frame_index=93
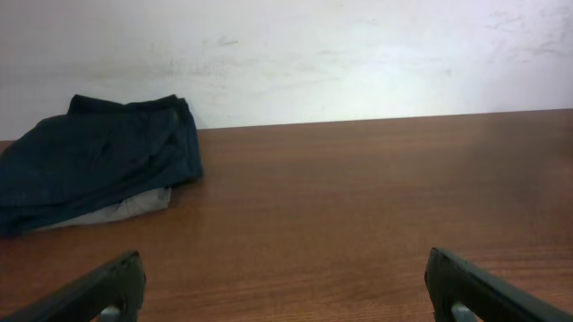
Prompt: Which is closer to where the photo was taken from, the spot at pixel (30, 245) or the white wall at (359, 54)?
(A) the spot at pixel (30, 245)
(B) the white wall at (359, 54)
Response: A

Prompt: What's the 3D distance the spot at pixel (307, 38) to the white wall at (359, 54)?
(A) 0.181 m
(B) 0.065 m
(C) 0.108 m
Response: C

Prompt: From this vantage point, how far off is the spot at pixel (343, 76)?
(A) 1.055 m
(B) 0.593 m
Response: B

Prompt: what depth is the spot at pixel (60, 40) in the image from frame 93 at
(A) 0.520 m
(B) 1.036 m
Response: A

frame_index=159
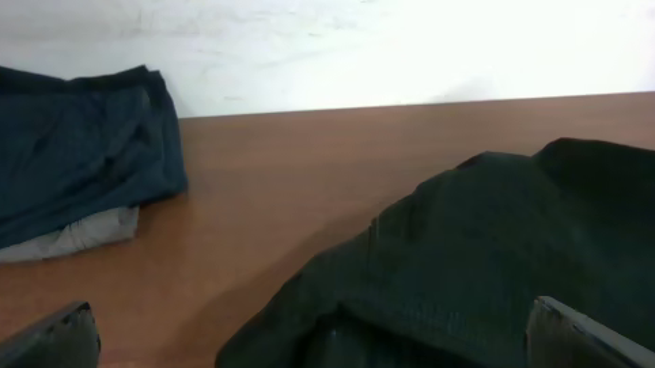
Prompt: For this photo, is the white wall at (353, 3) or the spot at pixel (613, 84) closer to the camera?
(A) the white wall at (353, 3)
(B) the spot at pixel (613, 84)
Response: A

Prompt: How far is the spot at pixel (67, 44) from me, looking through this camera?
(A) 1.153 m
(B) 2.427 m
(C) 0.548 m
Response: C

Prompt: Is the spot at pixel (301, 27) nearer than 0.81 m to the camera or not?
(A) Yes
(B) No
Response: A

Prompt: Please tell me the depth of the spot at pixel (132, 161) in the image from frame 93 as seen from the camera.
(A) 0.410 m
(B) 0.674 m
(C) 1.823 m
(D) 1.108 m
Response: A

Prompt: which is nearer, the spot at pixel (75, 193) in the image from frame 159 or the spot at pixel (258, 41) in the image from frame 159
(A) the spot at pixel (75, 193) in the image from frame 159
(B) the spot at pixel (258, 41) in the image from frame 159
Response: A

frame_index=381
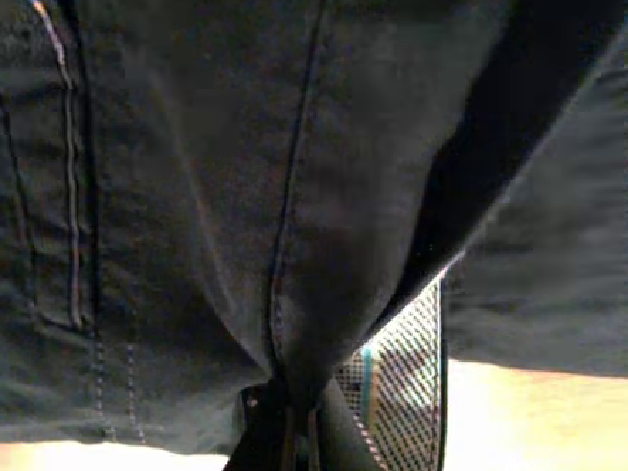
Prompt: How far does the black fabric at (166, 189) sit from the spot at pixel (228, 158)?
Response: 0.024 m

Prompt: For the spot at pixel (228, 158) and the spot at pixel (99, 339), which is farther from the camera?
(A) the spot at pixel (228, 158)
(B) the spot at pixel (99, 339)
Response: B

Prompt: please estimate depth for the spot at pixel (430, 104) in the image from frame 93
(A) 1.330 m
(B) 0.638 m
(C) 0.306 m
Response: B

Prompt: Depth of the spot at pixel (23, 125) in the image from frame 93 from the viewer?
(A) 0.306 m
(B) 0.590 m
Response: B

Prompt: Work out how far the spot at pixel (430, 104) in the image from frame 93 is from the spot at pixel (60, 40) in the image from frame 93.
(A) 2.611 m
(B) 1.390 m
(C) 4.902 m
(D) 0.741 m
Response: D

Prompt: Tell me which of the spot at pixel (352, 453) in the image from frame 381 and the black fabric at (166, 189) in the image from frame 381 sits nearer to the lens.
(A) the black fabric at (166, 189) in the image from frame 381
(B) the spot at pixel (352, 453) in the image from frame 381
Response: B

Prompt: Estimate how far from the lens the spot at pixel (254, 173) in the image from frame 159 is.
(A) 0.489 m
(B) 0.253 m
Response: A

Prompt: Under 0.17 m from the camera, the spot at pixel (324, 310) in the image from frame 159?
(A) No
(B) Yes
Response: A

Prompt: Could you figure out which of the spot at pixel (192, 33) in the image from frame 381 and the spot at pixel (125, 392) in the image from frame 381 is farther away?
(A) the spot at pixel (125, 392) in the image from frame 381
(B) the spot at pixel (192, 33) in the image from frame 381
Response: A

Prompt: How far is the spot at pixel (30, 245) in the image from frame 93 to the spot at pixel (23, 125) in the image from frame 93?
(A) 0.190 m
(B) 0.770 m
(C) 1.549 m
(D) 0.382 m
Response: D

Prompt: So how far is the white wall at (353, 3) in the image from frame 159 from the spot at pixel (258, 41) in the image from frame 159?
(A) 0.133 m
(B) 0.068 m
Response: A

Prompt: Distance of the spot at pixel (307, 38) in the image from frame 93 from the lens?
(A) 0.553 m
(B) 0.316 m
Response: A

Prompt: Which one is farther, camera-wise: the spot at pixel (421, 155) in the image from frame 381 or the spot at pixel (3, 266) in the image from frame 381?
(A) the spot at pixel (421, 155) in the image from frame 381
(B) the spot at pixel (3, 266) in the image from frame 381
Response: B

